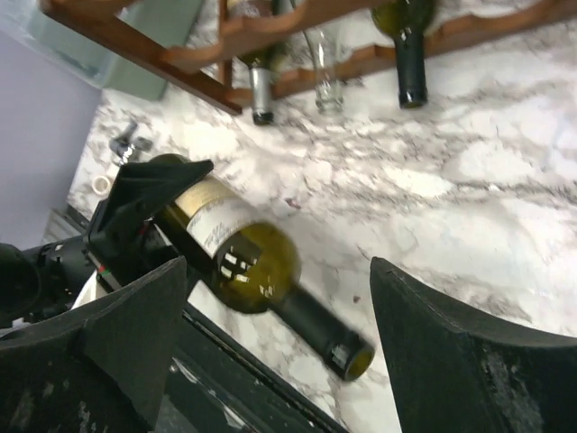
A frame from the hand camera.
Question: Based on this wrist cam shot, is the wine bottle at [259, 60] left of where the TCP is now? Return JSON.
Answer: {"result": true}

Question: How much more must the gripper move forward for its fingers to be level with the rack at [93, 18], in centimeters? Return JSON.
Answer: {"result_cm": 26.0}

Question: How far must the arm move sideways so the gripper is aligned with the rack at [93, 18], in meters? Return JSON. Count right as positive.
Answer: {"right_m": -0.171}

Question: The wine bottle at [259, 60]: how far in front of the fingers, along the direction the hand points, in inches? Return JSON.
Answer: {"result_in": 14.6}

